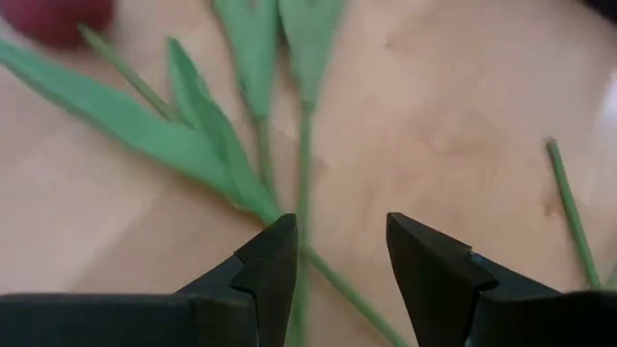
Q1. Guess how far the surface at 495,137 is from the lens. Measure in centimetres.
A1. Somewhere near 18.0 centimetres.

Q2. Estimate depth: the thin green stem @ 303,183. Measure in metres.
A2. Estimated at 0.139 metres.

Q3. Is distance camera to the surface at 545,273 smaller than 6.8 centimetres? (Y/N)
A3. N.

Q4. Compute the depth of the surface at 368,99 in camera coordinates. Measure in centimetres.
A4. The depth is 16.6 centimetres.

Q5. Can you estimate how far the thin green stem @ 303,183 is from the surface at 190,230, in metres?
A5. Around 0.050 metres.

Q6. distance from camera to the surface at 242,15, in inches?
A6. Its depth is about 6.2 inches.

